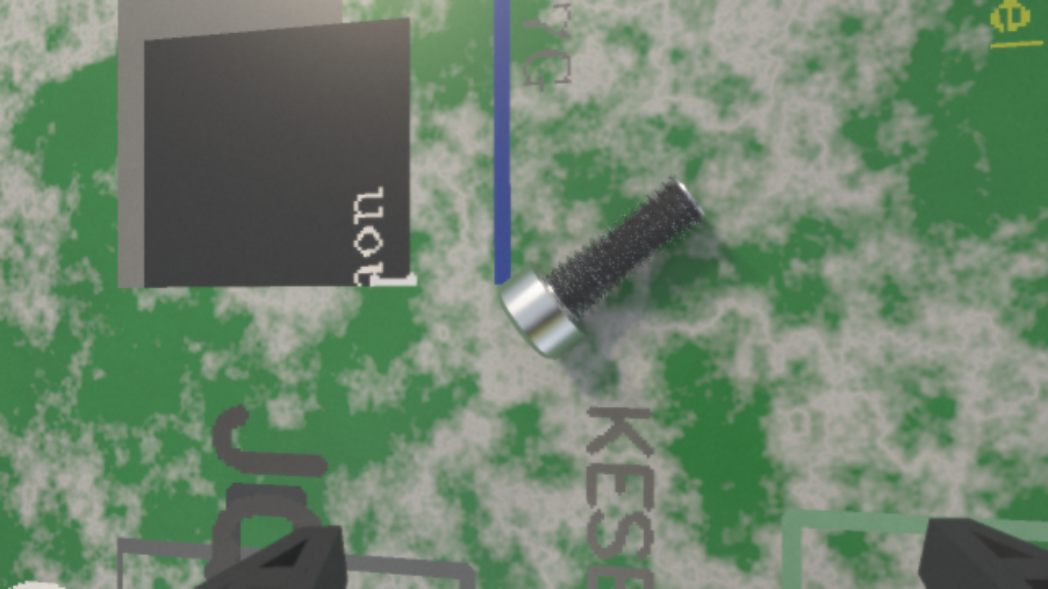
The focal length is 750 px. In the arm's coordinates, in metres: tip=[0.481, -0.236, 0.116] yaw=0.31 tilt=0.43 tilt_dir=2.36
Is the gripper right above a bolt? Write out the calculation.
Bolt: at (593, 274)
Spot straight below the gripper: (654, 449)
Gap right in the image ≈ -0.011 m
Gap up in the image ≈ 0.036 m
Image right, in the arm's axes = (cos(yaw), sin(yaw)) = (cos(0.31), sin(0.31)) = (0.952, 0.305)
Image up, in the arm's axes = (-sin(yaw), cos(yaw)) = (-0.305, 0.952)
Move = gap right * image right + gap up * image up = -0.011 * (0.952, 0.305) + 0.036 * (-0.305, 0.952) = (-0.021, 0.031) m
New position = tip + move = (0.481, -0.236) + (-0.021, 0.031) = (0.460, -0.205) m
Length of the move = sqrt((-0.021)^2 + 0.031^2) = 0.037 m
Lined up (within 0.02 m)? 0.037 >= 0.02, so no
